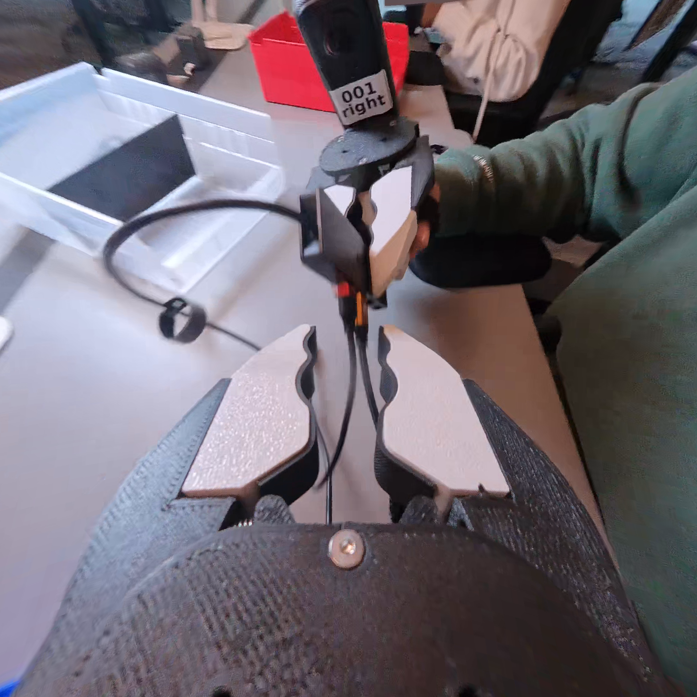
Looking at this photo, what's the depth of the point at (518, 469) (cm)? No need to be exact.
7 cm
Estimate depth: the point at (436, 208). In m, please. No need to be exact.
0.21 m
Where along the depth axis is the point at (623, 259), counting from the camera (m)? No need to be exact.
0.25 m
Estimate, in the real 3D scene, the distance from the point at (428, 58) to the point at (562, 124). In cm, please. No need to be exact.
65 cm
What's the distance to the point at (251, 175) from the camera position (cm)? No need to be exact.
39 cm
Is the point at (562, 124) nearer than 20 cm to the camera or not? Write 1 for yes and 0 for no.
0
